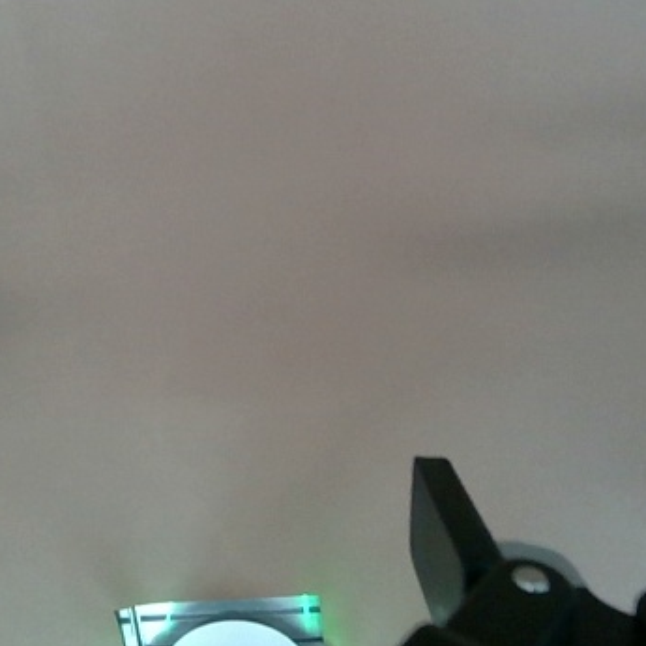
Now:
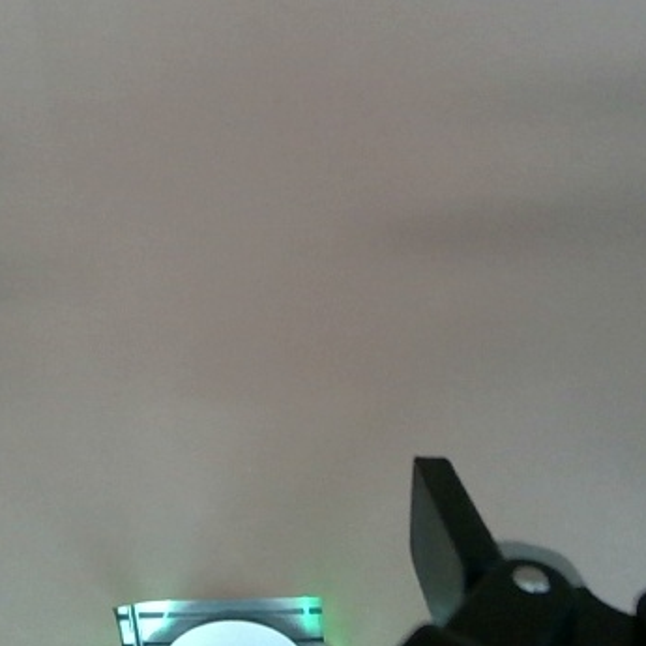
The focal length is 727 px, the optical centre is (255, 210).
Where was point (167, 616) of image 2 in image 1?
[169, 619]
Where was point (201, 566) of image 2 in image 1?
[200, 568]
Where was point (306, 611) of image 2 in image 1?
[305, 610]
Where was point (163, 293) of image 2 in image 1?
[154, 295]
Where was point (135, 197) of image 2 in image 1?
[124, 203]
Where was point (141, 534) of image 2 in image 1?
[140, 537]
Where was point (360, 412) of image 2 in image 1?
[349, 408]
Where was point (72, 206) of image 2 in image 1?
[63, 214]
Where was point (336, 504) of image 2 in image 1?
[330, 501]
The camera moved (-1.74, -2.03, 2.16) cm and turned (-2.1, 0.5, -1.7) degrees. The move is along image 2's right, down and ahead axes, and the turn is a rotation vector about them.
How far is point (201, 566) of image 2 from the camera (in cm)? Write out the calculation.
In image 1: (200, 568)
Lens distortion: small
Corrected for the turn = (200, 568) rotated by (2.1, -0.5, 1.7) degrees = (185, 534)
Shift in y = 534 - 566 = -32 px
Pixels from centre = 534 - 210 = 324 px
Depth = (focal length * move down - pixels from centre * move ahead) / shift = (727 * (-2.03) - 324 * 2.16) / (-32) = (-1475.81 - 699.84) / (-32) = -2175.65 / (-32) = 68.0 cm
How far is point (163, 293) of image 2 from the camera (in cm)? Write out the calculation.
In image 1: (154, 295)
Lens distortion: small
Corrected for the turn = (154, 295) rotated by (2.1, -0.5, 1.7) degrees = (146, 265)
Shift in y = 265 - 293 = -28 px
Pixels from centre = 265 - 210 = 55 px
Depth = (focal length * move down - pixels from centre * move ahead) / shift = (727 * (-2.03) - 55 * 2.16) / (-28) = (-1475.81 - 118.8) / (-28) = -1594.61 / (-28) = 57.0 cm
